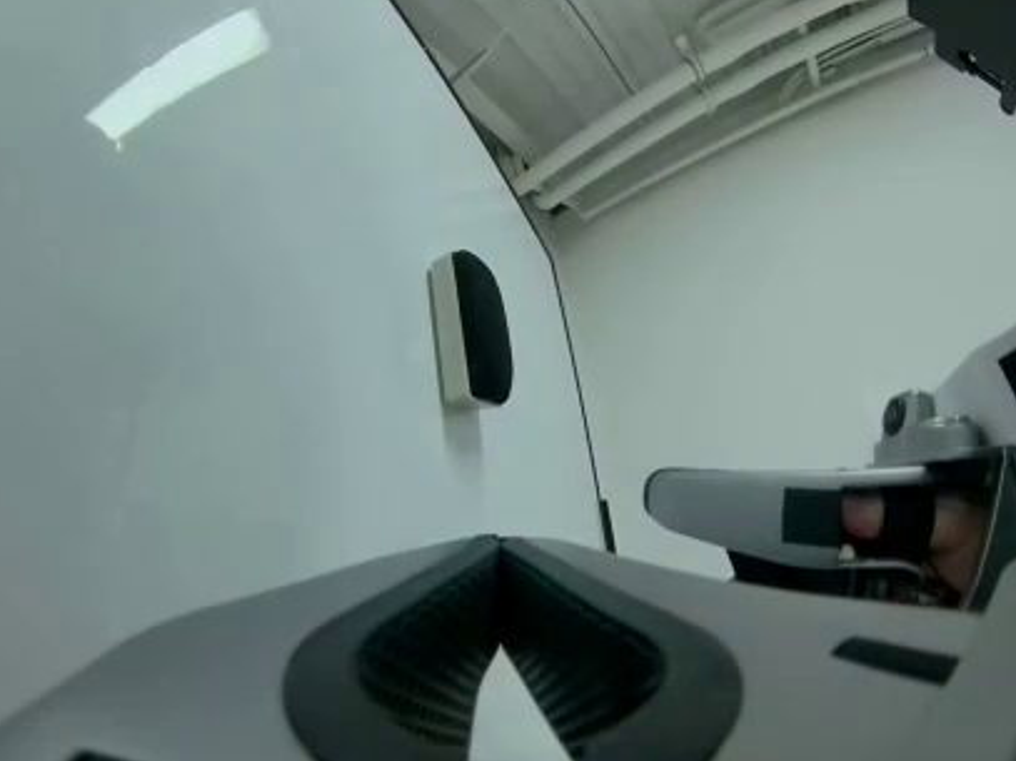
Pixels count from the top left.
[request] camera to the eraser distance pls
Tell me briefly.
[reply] From the viewpoint of this photo, the eraser is 251 millimetres away.
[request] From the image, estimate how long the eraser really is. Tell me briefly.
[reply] Taking its longest dimension, the eraser measures about 115 millimetres.
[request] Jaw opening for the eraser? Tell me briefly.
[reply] The span of the eraser from edge to edge is 54 millimetres.
